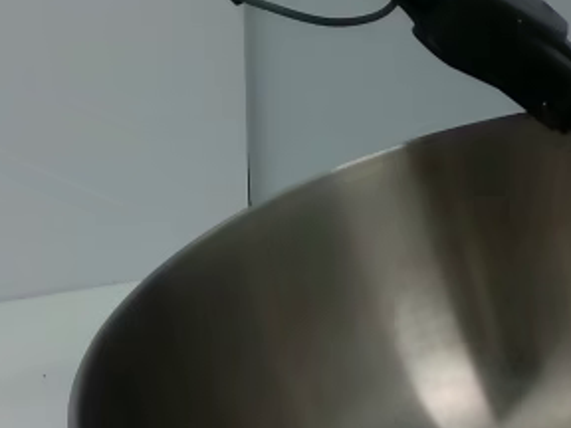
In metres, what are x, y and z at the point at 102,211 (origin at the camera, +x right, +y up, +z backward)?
(-0.141, 0.002, -0.918)

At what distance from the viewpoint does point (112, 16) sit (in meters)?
0.902

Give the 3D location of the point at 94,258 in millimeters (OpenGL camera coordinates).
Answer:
(-147, -34, -921)

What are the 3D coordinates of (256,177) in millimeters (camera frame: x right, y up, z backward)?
(-24, 30, -982)

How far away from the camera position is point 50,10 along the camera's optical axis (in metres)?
0.875

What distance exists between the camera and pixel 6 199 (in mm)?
877

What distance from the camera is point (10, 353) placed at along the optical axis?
0.744 metres

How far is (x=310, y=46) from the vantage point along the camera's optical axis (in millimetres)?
885

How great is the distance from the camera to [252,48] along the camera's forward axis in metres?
0.964

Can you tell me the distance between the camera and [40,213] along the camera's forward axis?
2.925 feet

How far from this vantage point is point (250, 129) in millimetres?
978

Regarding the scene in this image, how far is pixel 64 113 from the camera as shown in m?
0.891
